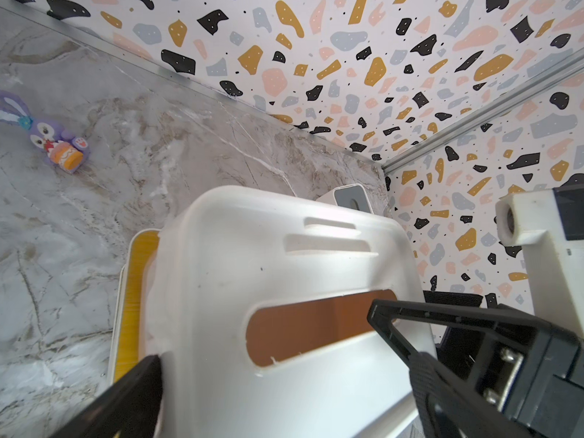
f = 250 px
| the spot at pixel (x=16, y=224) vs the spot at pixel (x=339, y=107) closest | the spot at pixel (x=16, y=224) |
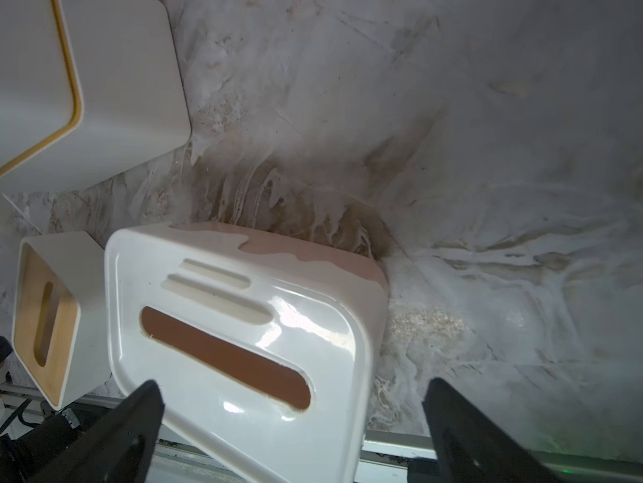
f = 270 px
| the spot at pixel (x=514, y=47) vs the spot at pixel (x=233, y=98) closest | the spot at pixel (x=514, y=47) |
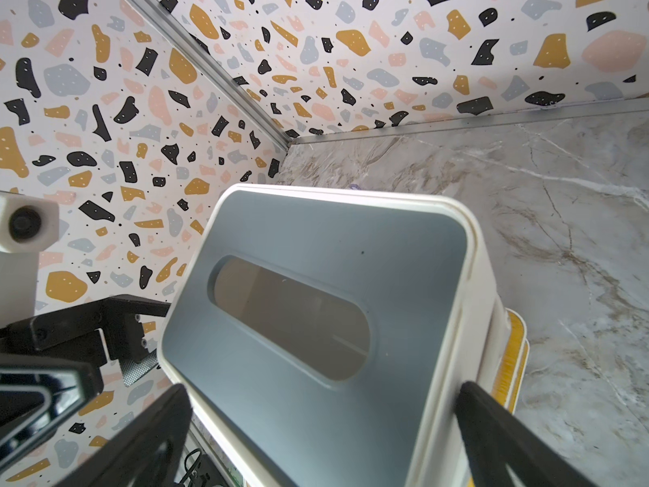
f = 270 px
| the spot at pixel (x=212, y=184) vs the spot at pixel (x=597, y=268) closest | the spot at pixel (x=597, y=268) |
